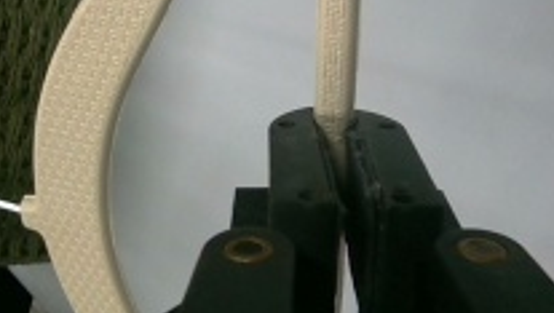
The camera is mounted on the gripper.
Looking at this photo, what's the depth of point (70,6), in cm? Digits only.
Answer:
33.2
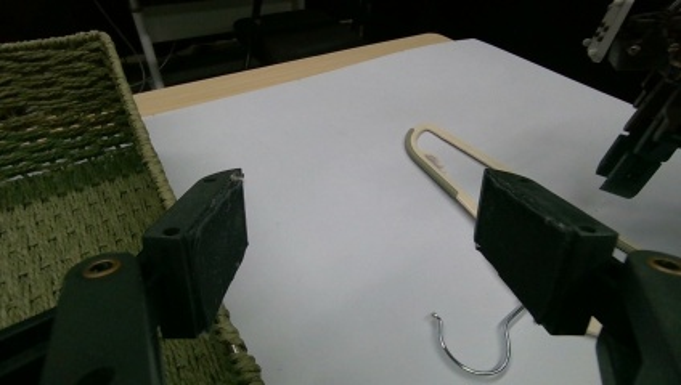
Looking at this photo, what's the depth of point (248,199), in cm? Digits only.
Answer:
32.3
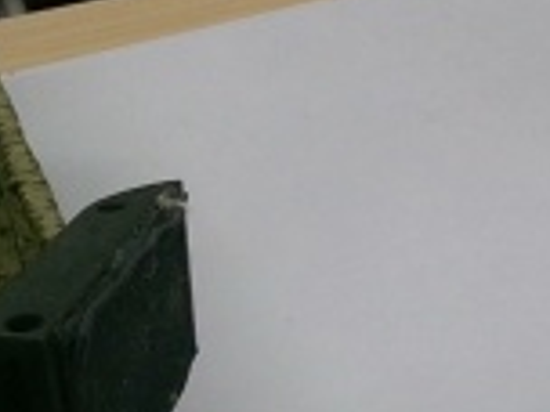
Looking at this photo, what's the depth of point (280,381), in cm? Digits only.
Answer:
28.8
